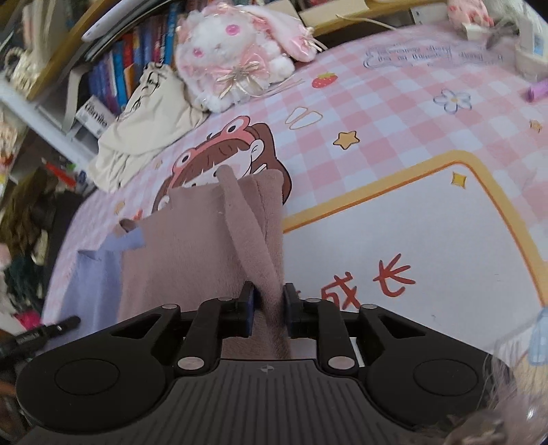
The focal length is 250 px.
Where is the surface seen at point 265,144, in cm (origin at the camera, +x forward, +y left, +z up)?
(27.8, -0.1, 9.4)

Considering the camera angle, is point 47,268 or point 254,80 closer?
point 254,80

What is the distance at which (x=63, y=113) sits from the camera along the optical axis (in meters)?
0.455

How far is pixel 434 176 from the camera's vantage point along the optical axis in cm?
15.7

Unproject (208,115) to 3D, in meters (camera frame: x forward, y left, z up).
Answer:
(0.409, 0.098, 0.196)

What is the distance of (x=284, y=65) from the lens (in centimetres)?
32.4

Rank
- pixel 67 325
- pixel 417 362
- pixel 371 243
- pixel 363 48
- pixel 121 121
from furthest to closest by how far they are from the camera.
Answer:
1. pixel 121 121
2. pixel 363 48
3. pixel 67 325
4. pixel 371 243
5. pixel 417 362

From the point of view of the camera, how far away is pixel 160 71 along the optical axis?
0.412 meters

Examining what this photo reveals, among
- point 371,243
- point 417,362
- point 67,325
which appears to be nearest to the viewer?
point 417,362

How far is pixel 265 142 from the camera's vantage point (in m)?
0.280

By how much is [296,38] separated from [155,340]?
39.2 centimetres

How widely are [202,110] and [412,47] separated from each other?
1.171 feet

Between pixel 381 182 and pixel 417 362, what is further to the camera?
pixel 381 182

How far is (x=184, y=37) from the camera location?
11.23 inches

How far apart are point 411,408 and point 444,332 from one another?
0.340 feet

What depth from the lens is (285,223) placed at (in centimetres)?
20.7

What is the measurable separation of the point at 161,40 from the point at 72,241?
0.513 metres

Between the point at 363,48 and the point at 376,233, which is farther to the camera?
the point at 363,48

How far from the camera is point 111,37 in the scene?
32.3 centimetres

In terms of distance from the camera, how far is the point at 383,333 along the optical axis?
2.57 inches

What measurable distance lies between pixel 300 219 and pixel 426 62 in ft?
0.869

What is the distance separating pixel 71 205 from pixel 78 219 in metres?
0.113

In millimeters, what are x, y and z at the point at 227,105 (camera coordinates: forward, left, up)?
(372, 59, 195)
